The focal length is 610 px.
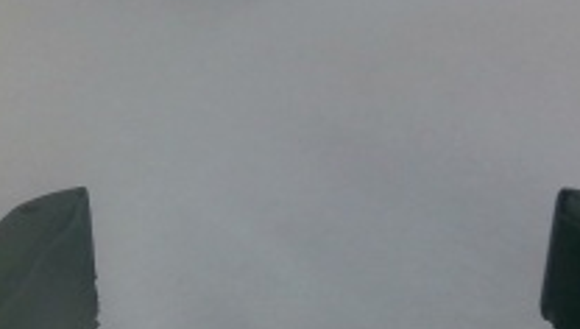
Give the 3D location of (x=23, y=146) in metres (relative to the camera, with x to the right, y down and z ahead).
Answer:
(-0.078, -0.005, 0.174)

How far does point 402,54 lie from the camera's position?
19.8 centimetres

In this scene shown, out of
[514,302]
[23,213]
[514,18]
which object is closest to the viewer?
[23,213]

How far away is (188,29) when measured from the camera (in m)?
0.209

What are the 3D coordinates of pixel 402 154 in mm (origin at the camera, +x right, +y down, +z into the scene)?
(31, -3, 170)

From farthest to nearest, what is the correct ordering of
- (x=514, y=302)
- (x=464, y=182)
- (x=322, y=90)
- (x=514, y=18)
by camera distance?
(x=514, y=18) > (x=322, y=90) > (x=464, y=182) > (x=514, y=302)

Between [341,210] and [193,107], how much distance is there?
0.189ft

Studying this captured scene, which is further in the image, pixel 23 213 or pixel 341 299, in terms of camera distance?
pixel 341 299

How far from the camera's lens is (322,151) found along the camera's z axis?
170 mm

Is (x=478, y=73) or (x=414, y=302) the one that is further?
(x=478, y=73)

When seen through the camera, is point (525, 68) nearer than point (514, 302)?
No

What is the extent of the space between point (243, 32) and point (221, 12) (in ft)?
0.046

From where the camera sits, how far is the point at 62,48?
0.666ft

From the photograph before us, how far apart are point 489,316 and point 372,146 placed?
0.186ft

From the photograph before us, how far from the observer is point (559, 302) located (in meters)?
0.092

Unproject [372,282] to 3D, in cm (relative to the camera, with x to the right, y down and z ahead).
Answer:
(1.9, 2.8, 14.3)

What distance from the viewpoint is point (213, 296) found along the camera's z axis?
14.1cm

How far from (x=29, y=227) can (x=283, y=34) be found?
14.1cm

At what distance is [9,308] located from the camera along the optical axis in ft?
0.207

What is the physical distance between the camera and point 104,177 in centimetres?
16.5

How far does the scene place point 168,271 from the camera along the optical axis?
0.478 ft

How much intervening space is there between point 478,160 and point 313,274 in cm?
5.8
